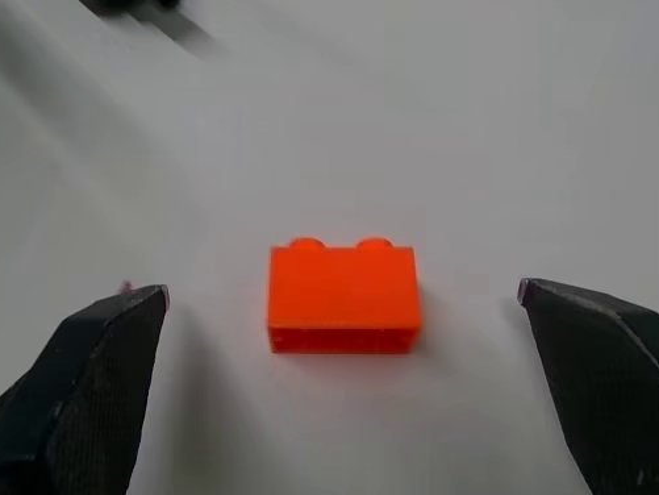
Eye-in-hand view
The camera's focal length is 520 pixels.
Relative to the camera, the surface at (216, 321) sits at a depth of five inches.
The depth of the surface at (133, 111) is seven inches.
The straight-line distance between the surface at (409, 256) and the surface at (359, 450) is two inches.
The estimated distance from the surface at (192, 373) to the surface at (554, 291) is three inches.
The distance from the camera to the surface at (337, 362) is five inches.
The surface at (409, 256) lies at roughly five inches from the camera.
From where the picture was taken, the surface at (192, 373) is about five inches away.
